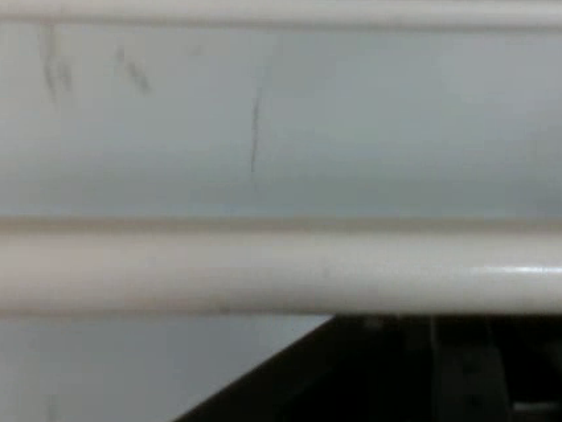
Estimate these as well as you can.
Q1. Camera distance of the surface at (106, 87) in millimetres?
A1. 349 millimetres

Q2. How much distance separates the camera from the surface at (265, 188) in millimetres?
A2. 340 millimetres

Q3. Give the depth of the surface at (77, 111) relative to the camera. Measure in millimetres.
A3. 348 millimetres

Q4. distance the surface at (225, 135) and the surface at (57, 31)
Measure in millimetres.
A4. 87 millimetres

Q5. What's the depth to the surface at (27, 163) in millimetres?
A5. 345 millimetres

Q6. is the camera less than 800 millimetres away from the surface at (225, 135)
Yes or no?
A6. Yes

